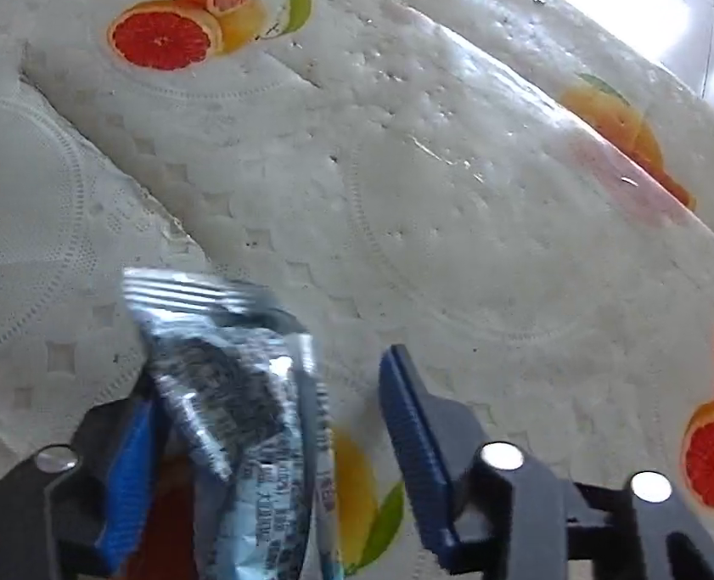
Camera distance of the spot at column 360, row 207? 14.9 centimeters
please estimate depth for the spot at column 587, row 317 15.0 centimeters
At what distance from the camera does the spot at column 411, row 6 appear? 18.7 centimeters
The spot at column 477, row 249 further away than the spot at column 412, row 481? yep
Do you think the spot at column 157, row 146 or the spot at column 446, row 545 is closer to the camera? the spot at column 446, row 545
